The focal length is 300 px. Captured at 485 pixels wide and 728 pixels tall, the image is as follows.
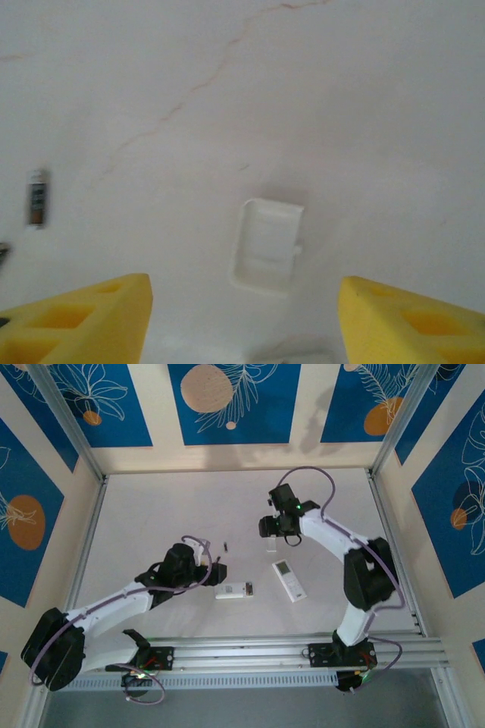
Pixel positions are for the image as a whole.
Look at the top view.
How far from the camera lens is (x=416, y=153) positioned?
0.177 meters

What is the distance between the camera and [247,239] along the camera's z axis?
0.191 metres

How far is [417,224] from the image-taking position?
17.6 cm

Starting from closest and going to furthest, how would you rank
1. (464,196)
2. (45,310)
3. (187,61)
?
(45,310) < (464,196) < (187,61)

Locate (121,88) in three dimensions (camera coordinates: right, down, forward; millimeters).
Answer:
(-83, -65, 205)

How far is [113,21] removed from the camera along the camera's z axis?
8.13 inches

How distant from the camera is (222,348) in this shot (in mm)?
193

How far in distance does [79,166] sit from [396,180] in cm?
21.0

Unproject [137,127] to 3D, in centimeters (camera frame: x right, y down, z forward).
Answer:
(-7.1, -3.7, 20.3)

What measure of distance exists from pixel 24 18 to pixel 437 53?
0.929 feet

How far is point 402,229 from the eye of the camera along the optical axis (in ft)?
0.583

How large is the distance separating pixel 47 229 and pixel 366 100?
0.234 metres

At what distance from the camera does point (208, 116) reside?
196 mm

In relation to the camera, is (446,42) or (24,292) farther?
(24,292)

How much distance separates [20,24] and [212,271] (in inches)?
8.95

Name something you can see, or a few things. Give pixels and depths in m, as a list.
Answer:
- battery cover (266, 244): 0.189 m

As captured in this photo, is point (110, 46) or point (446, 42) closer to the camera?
point (446, 42)

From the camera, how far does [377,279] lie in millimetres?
179
